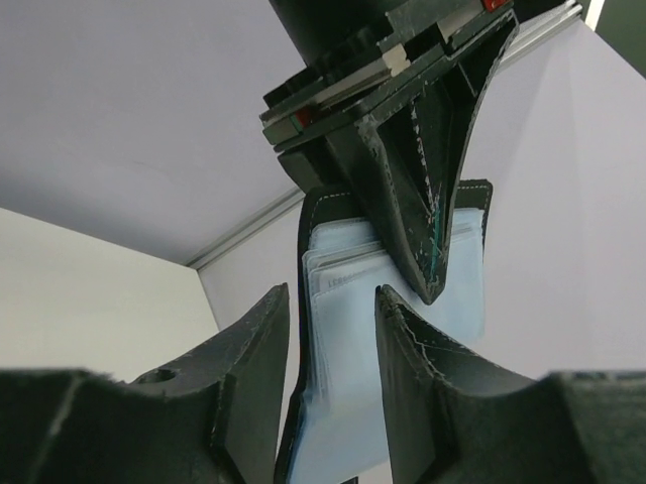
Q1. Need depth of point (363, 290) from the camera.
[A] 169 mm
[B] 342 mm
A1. [A]

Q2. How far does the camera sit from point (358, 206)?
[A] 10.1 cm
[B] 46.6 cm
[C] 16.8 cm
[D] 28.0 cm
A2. [C]

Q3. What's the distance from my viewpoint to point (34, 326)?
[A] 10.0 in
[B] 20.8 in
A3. [B]

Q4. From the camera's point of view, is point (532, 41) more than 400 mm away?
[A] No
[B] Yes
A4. [B]

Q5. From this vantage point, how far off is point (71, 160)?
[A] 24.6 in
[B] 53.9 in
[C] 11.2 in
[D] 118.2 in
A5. [A]

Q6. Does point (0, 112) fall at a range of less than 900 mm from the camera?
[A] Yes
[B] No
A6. [A]

